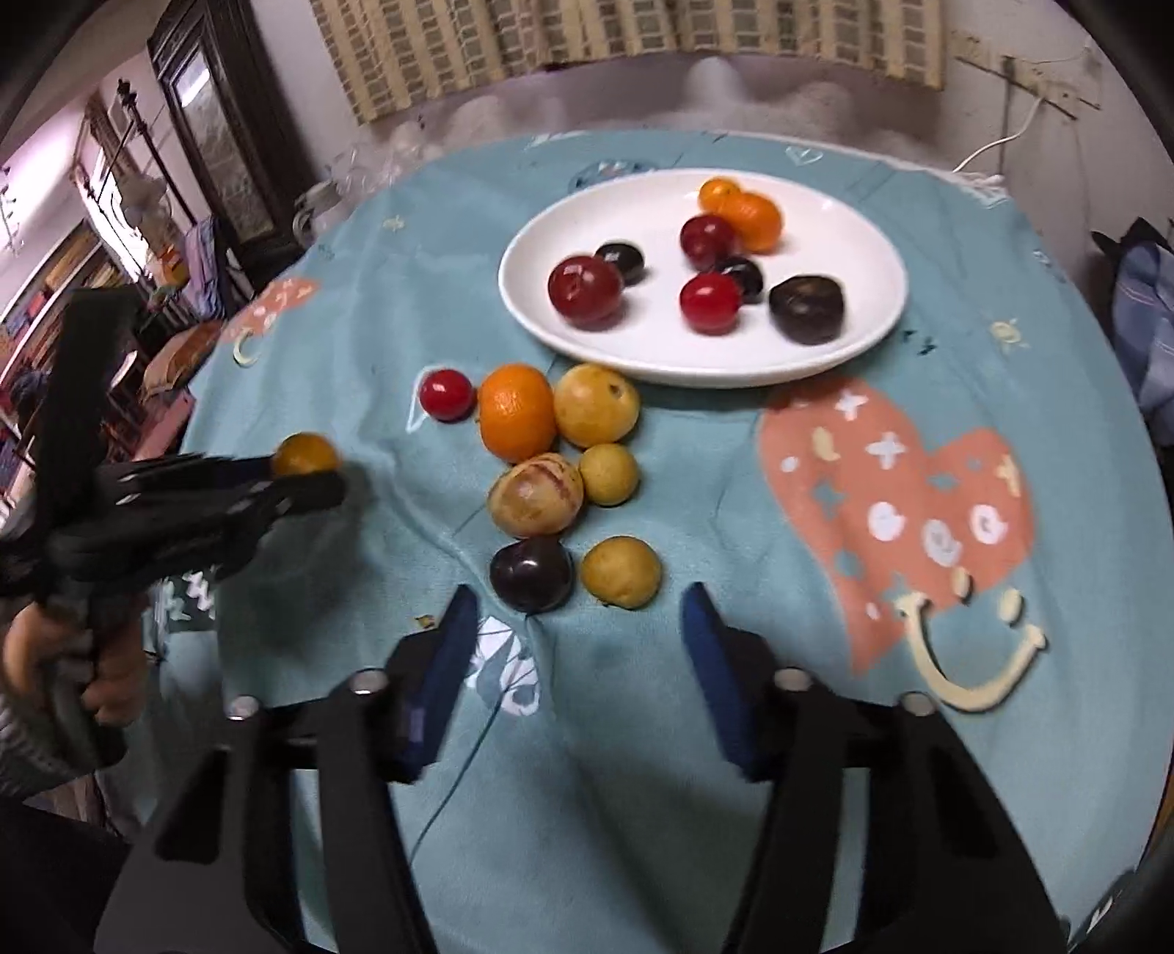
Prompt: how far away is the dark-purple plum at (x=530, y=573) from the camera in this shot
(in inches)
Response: 6.4 inches

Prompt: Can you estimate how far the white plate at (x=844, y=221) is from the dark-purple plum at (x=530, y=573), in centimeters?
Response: 31.1 centimeters

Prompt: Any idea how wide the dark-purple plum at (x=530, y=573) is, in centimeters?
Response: 3.2 centimeters

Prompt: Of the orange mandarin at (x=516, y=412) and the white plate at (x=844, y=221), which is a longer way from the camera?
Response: the white plate

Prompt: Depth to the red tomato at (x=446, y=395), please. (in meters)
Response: 0.232 meters

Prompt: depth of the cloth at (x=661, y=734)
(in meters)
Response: 0.139 meters

